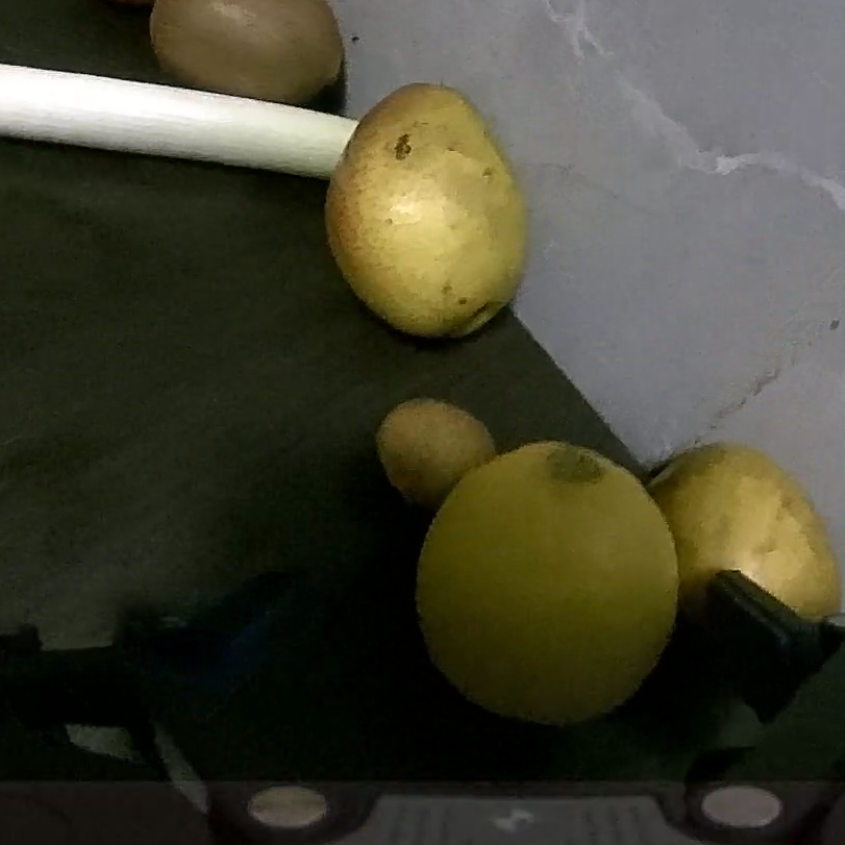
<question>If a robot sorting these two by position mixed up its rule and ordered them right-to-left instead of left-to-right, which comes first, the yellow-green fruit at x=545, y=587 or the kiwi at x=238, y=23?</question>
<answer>the yellow-green fruit</answer>
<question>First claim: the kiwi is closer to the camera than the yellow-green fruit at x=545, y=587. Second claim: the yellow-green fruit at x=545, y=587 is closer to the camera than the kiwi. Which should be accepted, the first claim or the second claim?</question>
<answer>the second claim</answer>
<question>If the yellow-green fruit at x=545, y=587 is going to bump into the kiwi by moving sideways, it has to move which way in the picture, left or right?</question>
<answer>left</answer>
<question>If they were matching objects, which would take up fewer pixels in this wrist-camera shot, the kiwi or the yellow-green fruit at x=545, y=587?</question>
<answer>the kiwi</answer>
